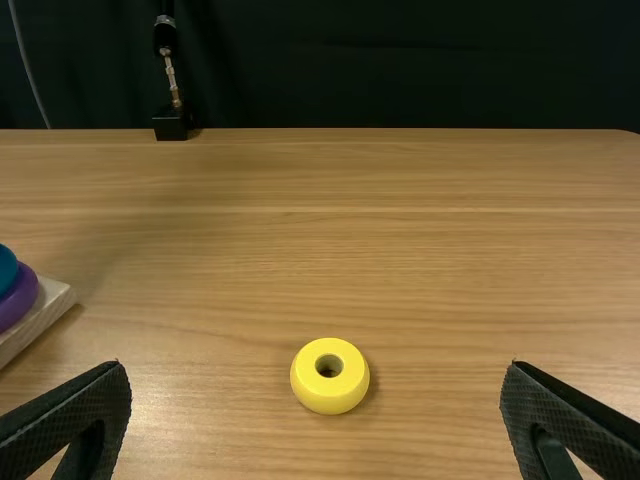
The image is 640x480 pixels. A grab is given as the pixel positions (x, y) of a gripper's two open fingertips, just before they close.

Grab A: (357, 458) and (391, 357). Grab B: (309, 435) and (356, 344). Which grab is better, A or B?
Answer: B

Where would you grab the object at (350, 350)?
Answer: [[274, 381], [385, 385]]

